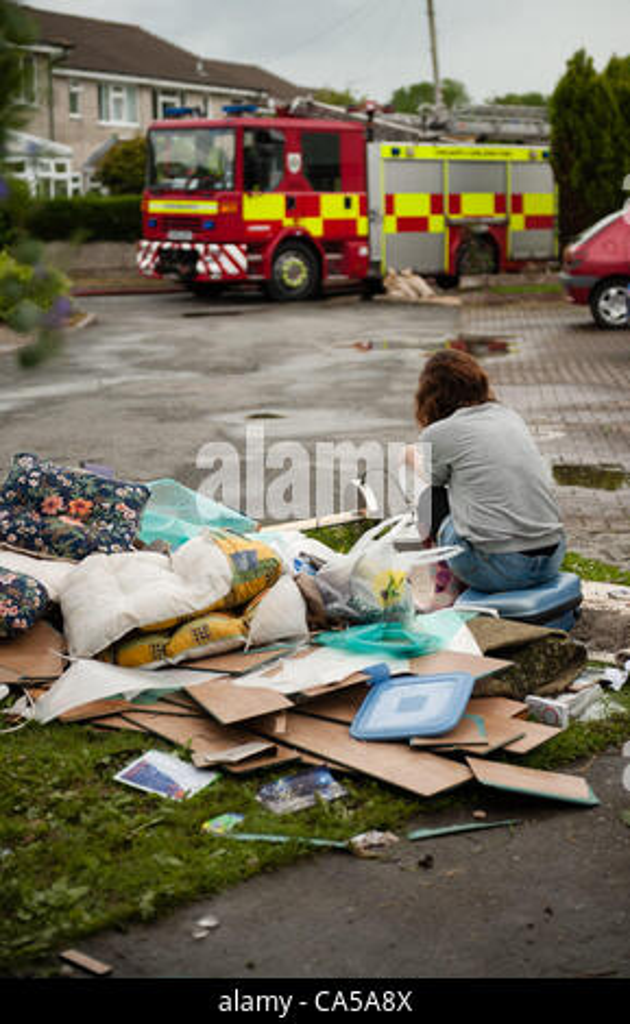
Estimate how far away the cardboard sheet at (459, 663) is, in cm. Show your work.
Endpoints: (408, 661), (509, 667)
True size ≈ 33.6 cm
Size in pixels = √((509 - 408)² + (667 - 661)²) = 101 px
Focal length ≈ 1270 px
Distance = focal length × true size / size in pixels = 1270 × 33.6 / 101 = 422.5 cm
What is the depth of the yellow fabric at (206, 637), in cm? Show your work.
Endpoints: (165, 647), (246, 625)
True size ≈ 29.7 cm
Size in pixels = √((246 - 165)² + (647 - 625)²) = 84 px
Distance = focal length × true size / size in pixels = 1270 × 29.7 / 84 = 449.0 cm
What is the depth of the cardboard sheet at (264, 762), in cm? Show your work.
Endpoints: (220, 770), (297, 752)
True size ≈ 24.1 cm
Size in pixels = √((297 - 220)² + (770 - 752)²) = 79 px
Distance = focal length × true size / size in pixels = 1270 × 24.1 / 79 = 387.4 cm
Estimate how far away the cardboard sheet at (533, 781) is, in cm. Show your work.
Endpoints: (471, 772), (594, 793)
True size ≈ 36.1 cm
Size in pixels = √((594 - 471)² + (793 - 772)²) = 125 px
Distance = focal length × true size / size in pixels = 1270 × 36.1 / 125 = 366.8 cm
